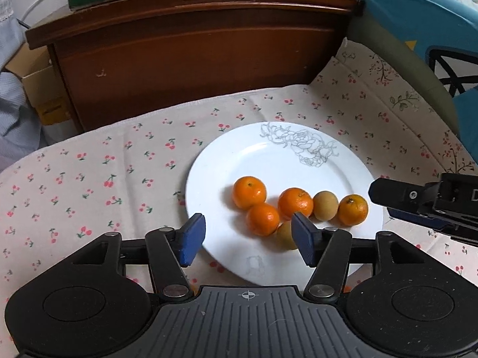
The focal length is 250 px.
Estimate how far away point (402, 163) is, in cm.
29.6
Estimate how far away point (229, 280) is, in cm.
19.3
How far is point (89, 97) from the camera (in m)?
0.30
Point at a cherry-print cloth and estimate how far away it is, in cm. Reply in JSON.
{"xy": [117, 177], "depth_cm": 25.3}
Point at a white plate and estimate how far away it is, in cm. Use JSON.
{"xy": [284, 154], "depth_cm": 29.0}
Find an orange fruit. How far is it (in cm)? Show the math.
Location: (249, 192)
Edge pixels: (232, 198), (264, 184)
Apparent span = sqrt((264 - 232)^2 + (198 - 184)^2) = 35 px
Actual span: about 3.2 cm
Distance from the camera = focal length * actual span / apparent span = 250 * 3.2 / 35 = 22.9 cm
